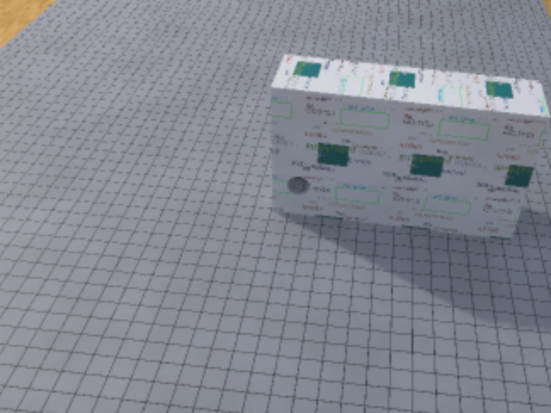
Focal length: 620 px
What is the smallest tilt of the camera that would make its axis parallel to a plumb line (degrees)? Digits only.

50

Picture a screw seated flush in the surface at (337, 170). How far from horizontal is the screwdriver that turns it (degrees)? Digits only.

0

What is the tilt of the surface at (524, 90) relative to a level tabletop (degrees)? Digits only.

0

